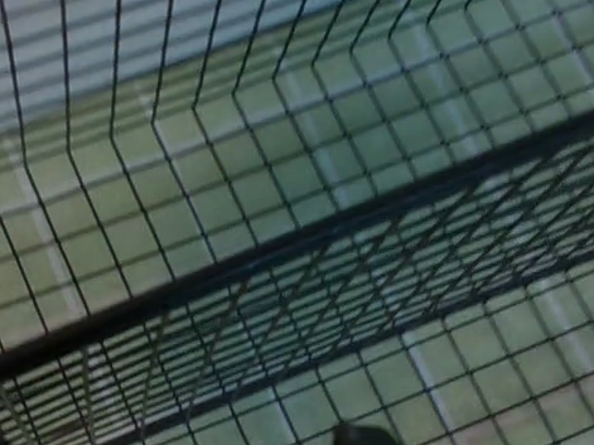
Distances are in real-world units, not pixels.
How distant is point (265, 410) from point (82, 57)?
0.394 ft

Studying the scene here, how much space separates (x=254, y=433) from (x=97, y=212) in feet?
0.284

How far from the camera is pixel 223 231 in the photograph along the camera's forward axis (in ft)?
1.207

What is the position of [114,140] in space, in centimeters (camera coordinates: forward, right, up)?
(37.1, -6.0, 2.7)

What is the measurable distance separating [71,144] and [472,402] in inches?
5.95

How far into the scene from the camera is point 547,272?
0.377 m

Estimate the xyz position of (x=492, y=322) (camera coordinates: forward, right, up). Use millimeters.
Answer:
(370, 61, -31)

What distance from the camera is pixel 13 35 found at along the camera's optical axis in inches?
11.53

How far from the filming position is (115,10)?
1.004ft

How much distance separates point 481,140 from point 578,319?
6.7 centimetres

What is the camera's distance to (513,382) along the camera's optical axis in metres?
0.366

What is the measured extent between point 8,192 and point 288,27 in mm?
104

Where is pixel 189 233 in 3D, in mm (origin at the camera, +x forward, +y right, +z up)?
(366, -34, -4)

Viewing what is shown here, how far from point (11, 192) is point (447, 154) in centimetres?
14.4

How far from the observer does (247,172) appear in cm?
37.6

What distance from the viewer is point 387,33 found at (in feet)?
1.313

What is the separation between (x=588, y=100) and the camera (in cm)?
40.7

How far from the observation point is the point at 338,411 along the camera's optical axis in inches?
13.87
